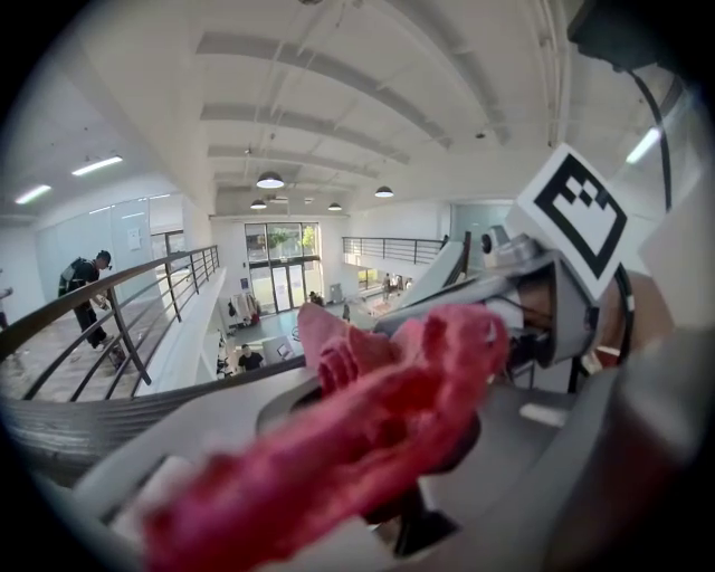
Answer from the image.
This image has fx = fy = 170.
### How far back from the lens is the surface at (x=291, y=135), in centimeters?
302

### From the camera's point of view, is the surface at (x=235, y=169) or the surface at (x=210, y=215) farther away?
surface at (x=210, y=215)

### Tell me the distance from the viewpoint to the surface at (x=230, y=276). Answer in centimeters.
556

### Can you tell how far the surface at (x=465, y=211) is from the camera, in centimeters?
494

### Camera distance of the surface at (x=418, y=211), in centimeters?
498

